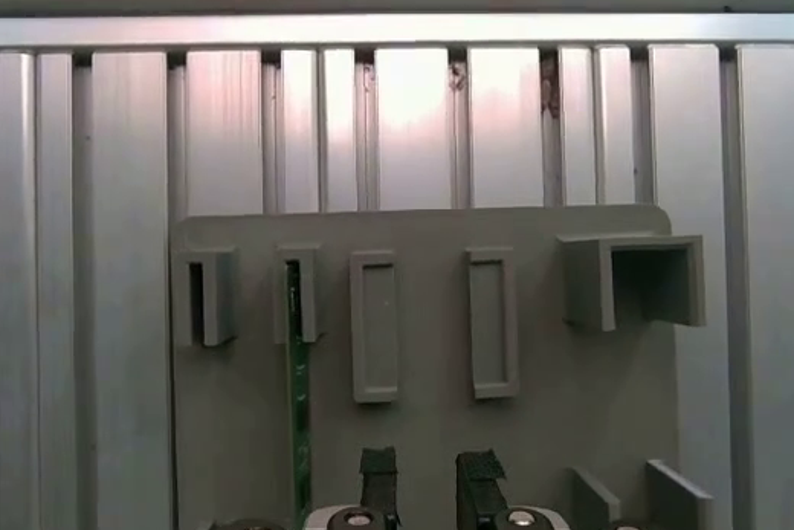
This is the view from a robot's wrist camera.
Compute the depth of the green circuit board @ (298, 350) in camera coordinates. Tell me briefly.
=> Roughly 23.1 cm.
